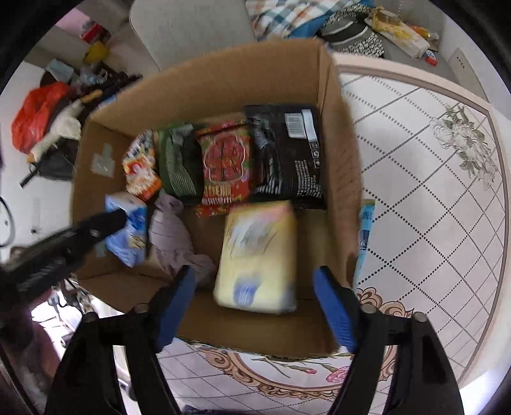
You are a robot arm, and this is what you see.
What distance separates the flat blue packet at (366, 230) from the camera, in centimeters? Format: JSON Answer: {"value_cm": 17.7}
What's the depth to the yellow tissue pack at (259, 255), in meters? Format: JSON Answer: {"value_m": 0.174}
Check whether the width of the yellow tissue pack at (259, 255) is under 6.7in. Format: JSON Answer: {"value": true}
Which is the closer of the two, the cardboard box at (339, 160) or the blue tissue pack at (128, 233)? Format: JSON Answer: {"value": "cardboard box"}
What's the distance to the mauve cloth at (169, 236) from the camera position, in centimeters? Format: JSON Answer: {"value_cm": 21.4}
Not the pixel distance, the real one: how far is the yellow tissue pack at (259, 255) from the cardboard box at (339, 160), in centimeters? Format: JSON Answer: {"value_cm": 10.6}
